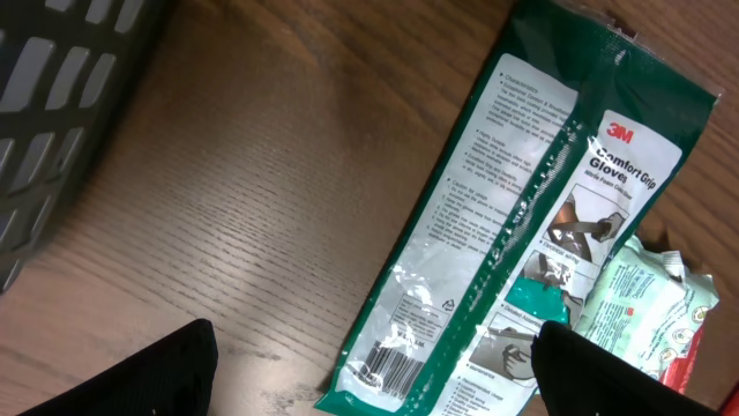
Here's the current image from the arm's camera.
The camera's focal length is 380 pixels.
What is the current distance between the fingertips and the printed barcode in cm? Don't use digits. seventeen centimetres
